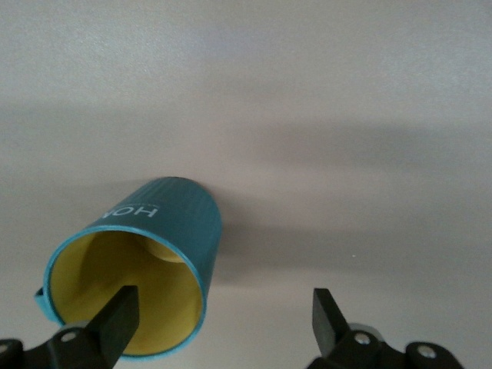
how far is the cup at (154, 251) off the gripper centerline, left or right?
2.6 inches to the left.

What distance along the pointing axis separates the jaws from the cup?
3.3 inches.

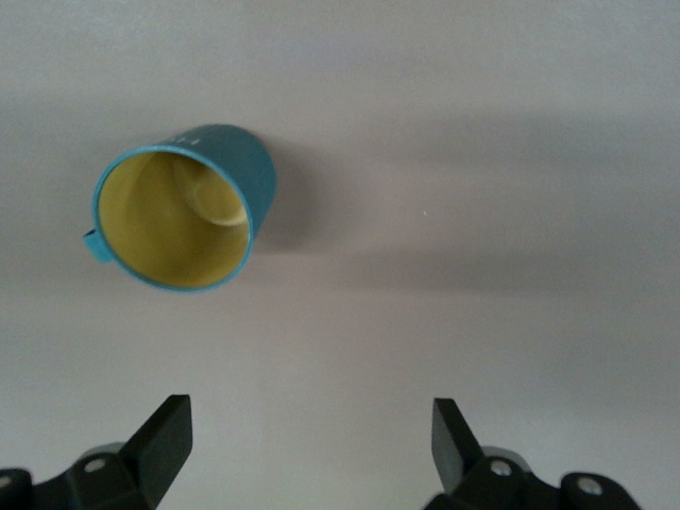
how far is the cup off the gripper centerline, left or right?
4.2 inches to the left.

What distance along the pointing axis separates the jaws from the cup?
6.0 inches.

